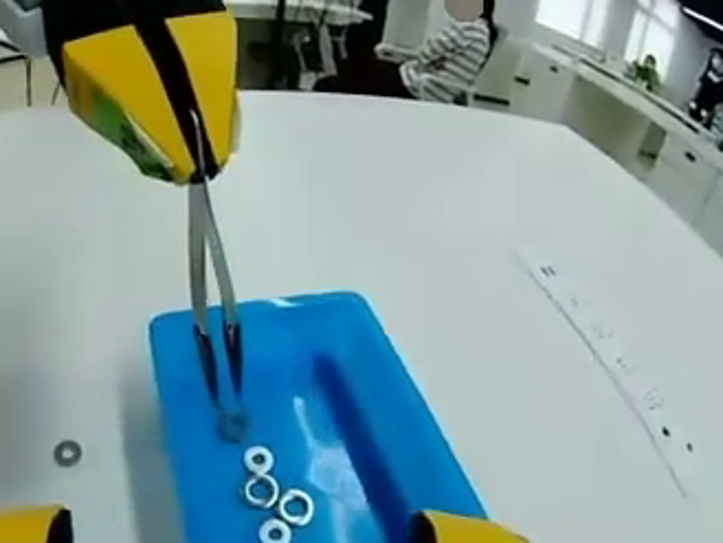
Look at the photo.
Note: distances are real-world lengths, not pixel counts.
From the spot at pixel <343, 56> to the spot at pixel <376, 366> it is 234 centimetres.
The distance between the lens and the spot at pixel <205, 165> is 11 centimetres.
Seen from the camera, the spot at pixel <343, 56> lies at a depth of 227 centimetres.
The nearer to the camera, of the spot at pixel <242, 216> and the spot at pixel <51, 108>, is the spot at pixel <242, 216>.
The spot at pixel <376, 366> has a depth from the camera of 25 centimetres.
